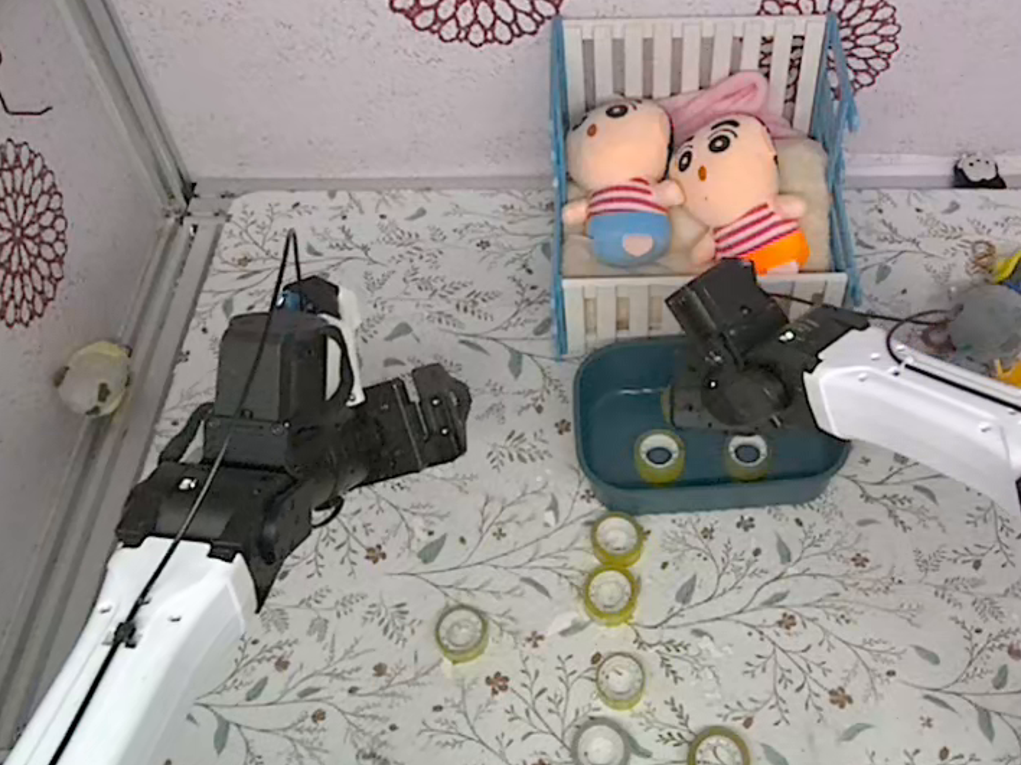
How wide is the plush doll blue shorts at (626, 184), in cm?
11.0
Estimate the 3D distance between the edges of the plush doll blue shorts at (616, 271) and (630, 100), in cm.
17.6
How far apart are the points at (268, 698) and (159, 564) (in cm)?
42.9
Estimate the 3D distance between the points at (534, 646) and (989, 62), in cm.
77.4
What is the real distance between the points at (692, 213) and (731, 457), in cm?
24.6
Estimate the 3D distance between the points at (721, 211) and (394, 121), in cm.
40.1
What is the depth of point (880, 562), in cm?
95.1
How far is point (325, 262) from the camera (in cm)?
117.4
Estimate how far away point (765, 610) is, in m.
0.921
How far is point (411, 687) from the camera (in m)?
0.878
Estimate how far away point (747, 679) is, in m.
0.887
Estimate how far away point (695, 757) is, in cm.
83.1
